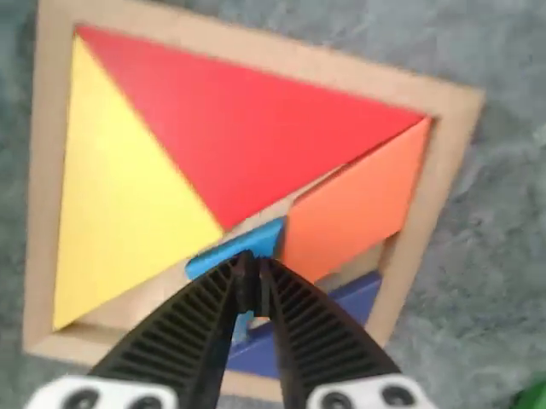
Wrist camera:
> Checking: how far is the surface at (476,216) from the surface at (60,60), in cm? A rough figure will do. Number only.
14
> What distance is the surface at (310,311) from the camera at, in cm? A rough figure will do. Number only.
10
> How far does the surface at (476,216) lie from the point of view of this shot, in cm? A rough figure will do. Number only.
13
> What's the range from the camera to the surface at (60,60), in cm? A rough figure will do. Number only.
11
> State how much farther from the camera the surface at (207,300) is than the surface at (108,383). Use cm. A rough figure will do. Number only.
3
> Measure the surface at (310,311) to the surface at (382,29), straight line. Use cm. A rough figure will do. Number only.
8
